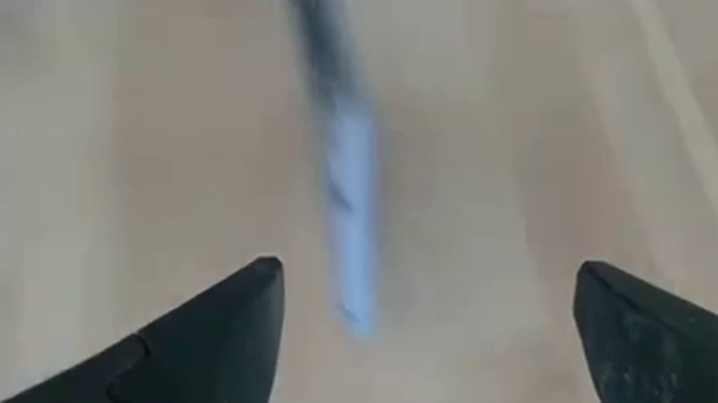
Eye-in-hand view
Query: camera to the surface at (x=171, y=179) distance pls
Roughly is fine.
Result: About 29 centimeters
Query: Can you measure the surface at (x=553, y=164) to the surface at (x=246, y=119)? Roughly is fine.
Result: About 15 centimeters
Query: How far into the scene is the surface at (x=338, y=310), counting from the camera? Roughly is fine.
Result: About 26 centimeters
